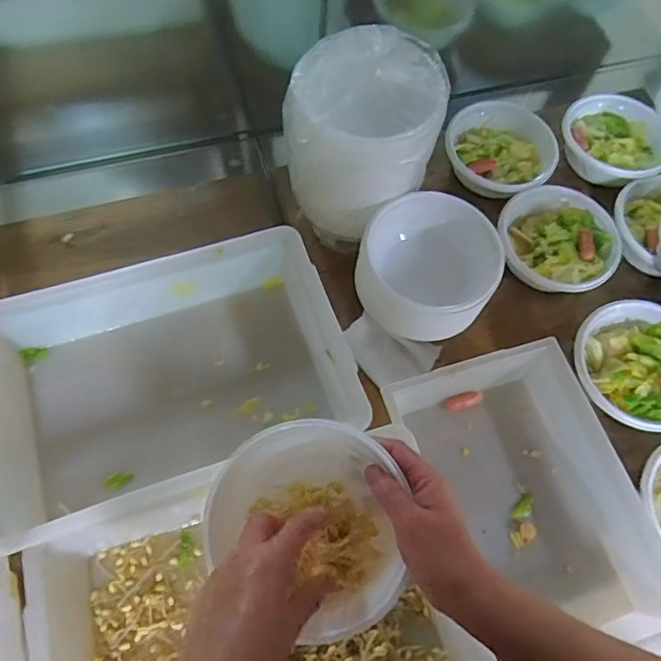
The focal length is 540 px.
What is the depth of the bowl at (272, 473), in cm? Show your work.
Edges: (304, 419), (305, 646)
Real size ~ 18.6 cm
Apparent size = sqrt((305 - 304)**2 + (646 - 419)**2) = 227 px
Depth = focal length * real size / apparent size = 540 * 18.6 / 227 = 44.2 cm
